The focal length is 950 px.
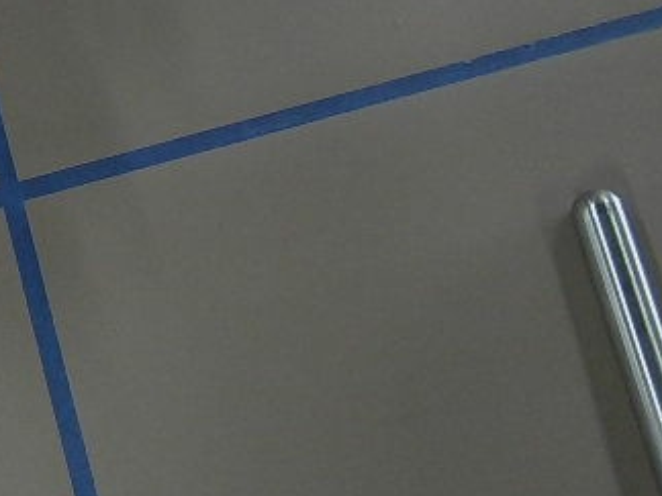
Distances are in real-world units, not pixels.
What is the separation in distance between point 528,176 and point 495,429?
12.2 centimetres

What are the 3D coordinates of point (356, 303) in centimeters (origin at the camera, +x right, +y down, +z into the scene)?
(1.2, 2.6, 46.3)

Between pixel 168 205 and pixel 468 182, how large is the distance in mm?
147

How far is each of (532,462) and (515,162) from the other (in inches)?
5.60

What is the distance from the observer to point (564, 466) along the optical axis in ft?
1.55

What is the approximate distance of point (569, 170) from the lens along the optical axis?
0.48m

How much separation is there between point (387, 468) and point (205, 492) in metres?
0.09

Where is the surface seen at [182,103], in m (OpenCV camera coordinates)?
(-0.072, -0.071, 0.457)

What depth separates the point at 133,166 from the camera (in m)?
0.45

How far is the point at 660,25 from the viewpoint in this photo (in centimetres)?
49.4

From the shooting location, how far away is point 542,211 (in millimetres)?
479

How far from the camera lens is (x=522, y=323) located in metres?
0.47

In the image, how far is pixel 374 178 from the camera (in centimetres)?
46.8

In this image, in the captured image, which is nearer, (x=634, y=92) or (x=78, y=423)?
(x=78, y=423)

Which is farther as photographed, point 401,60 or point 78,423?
point 401,60

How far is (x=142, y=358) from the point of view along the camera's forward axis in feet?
1.47

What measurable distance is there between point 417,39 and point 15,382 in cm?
25.6

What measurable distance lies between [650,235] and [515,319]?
79mm

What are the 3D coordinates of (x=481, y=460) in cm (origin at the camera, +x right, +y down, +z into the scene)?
(6.9, 9.8, 46.6)

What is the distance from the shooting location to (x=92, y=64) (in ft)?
1.48

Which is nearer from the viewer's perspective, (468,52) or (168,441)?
(168,441)
